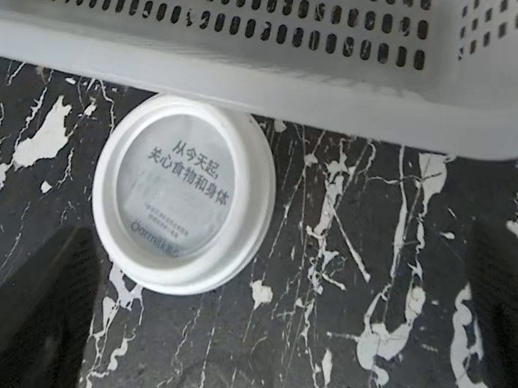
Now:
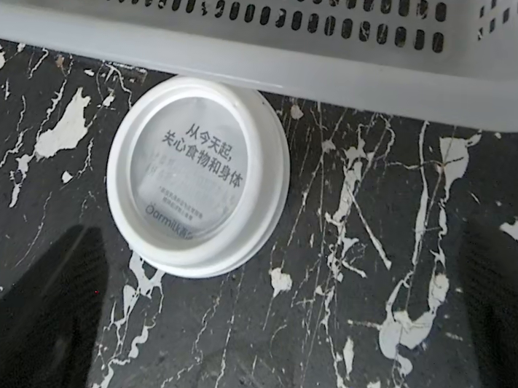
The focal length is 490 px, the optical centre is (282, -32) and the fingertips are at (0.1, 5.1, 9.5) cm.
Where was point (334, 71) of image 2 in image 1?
[320, 96]
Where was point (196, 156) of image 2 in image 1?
[182, 173]
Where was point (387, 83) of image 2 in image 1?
[372, 109]
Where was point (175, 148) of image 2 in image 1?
[161, 165]
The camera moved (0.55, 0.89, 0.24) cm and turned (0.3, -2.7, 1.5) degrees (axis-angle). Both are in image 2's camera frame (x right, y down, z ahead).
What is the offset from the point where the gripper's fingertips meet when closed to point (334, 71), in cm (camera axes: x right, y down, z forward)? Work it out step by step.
Same point in image 1: (320, 96)
Lens distortion: small
Corrected for the turn = (320, 96) rotated by (-0.3, 2.7, -1.5) degrees = (347, 98)
Disparity in y = 98 - 71 = 27 px
Pixels from centre = 98 - (-32) = 130 px
Depth = (focal length × move down - pixels from centre × move ahead) / disparity = (490 × 0.89 - 130 × 0.24) / 27 = (436.1 - 31.2) / 27 = 404.9 / 27 = 15.0 cm
Right of the camera ≈ 1.6 cm
Down from the camera ≈ 2.9 cm
Offset = (right, down, depth) - fingertips = (1.6, 2.9, 15.0) - (0.1, 5.1, 9.5) = (1.5, -2.2, 5.5) cm
Would closing now pinch that exact spot? no
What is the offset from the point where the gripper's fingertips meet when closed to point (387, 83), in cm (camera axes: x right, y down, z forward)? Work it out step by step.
Same point in image 1: (372, 109)
Lens distortion: small
Corrected for the turn = (372, 109) rotated by (-0.3, 2.7, -1.5) degrees = (400, 110)
Disparity in y = 110 - 83 = 27 px
Pixels from centre = 110 - (-32) = 142 px
Depth = (focal length × move down - pixels from centre × move ahead) / disparity = (490 × 0.89 - 142 × 0.24) / 27 = (436.1 - 34.08) / 27 = 402.02 / 27 = 14.9 cm
Right of the camera ≈ 3.2 cm
Down from the camera ≈ 3.2 cm
Offset = (right, down, depth) - fingertips = (3.2, 3.2, 14.9) - (0.1, 5.1, 9.5) = (3.1, -1.9, 5.4) cm
Would closing now pinch that exact spot? no
